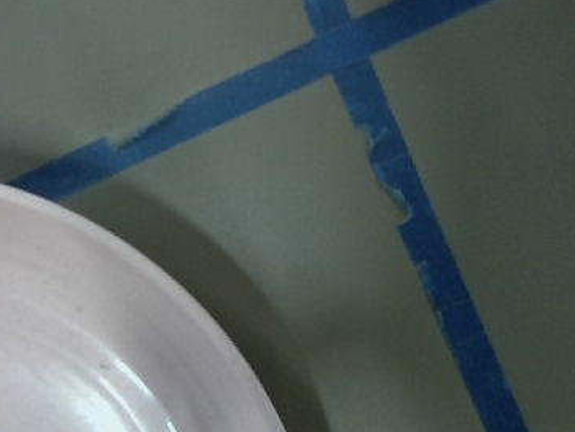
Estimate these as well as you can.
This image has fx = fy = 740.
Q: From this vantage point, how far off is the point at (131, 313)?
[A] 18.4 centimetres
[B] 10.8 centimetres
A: A
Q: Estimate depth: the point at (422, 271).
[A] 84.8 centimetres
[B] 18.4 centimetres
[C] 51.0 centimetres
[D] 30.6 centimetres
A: B
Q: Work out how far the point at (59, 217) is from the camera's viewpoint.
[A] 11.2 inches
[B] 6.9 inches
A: B
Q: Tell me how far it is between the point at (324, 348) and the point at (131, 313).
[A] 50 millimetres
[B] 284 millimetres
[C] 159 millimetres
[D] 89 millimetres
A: A
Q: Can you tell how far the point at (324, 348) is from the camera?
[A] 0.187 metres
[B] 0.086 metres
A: A
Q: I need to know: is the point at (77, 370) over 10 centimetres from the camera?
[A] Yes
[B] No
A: A
